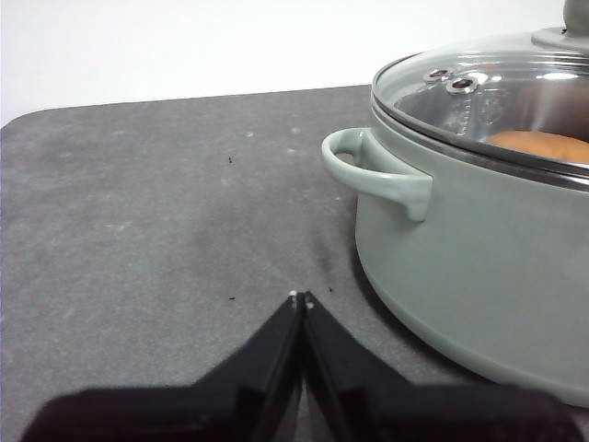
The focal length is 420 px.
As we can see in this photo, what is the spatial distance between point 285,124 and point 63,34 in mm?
394

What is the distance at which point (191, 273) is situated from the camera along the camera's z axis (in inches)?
12.96

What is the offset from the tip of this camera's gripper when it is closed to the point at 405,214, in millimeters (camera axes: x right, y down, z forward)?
(53, -31, 78)

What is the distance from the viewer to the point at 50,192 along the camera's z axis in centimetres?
45.2

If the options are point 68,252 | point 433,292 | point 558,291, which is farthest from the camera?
point 68,252

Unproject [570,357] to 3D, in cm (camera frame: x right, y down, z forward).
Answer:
(11.7, 5.9, 18.3)

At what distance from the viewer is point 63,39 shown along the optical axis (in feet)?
2.210

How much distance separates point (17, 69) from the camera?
0.684m

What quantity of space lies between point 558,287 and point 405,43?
68.4 cm

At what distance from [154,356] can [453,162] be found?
0.680 feet

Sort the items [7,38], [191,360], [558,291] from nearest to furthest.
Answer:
[558,291] → [191,360] → [7,38]

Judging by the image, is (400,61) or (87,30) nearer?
(400,61)

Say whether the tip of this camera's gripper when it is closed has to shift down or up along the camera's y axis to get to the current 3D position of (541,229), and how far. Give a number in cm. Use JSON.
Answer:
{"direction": "up", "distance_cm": 2.4}

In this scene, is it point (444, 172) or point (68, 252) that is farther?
point (68, 252)

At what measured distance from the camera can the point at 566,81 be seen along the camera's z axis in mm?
314

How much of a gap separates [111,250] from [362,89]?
531 millimetres

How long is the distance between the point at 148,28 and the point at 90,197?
1.236 ft

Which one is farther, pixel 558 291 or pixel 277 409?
pixel 558 291

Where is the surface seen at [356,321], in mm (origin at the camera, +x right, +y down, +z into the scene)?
(37, 67, 279)

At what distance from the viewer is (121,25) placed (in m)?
0.674

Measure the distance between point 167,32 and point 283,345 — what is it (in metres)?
0.717

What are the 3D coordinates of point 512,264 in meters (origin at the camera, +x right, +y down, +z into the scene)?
(0.090, 0.018, 0.180)

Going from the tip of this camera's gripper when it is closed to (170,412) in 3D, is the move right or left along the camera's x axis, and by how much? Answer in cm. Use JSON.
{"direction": "left", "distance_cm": 1.6}

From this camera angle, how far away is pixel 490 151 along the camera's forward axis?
172mm

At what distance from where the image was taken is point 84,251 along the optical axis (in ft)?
1.170

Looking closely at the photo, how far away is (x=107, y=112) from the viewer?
690mm

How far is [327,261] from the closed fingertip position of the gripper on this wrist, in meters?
0.204
